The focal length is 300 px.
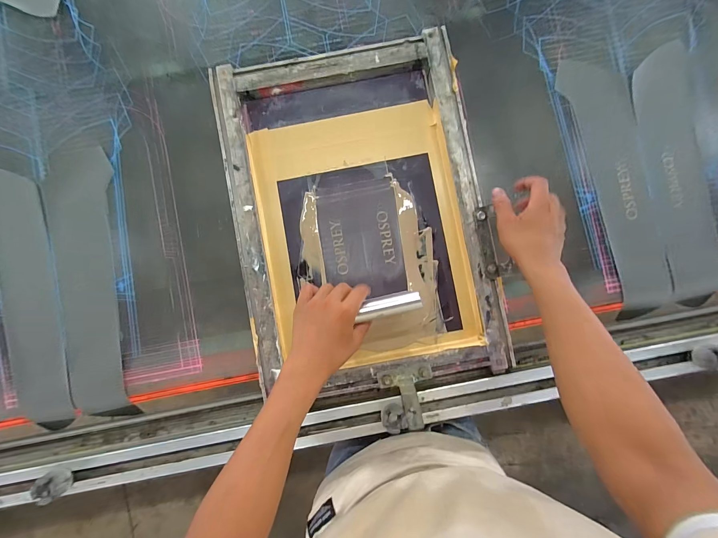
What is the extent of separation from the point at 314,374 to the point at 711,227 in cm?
67.9

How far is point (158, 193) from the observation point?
51.2 centimetres

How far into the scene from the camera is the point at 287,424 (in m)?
0.321

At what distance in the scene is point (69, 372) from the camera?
1.666 feet

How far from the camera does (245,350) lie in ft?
1.676

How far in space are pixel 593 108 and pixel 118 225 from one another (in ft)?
2.687

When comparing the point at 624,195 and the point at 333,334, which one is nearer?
the point at 333,334

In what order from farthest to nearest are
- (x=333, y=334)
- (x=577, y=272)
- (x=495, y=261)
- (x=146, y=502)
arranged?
(x=146, y=502), (x=577, y=272), (x=495, y=261), (x=333, y=334)

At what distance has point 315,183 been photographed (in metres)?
0.515

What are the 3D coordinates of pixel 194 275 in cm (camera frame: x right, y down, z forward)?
(-27.9, 1.1, 51.3)

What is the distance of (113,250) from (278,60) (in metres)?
0.425

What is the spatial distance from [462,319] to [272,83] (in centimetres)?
50.3

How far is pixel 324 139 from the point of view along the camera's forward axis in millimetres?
517

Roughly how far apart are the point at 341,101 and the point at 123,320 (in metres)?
0.518

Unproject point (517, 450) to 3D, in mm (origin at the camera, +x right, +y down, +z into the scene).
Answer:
(662, 756, 1263)

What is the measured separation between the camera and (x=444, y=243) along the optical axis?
0.512 metres

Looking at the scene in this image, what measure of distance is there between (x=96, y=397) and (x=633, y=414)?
784 mm

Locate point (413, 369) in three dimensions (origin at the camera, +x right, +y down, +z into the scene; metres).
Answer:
(0.085, 0.158, 0.476)

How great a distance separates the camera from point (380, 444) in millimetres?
535

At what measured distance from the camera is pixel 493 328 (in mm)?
482

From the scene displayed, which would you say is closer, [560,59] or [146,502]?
[560,59]

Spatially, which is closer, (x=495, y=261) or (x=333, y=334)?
(x=333, y=334)

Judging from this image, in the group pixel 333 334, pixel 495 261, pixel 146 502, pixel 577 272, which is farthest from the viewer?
pixel 146 502
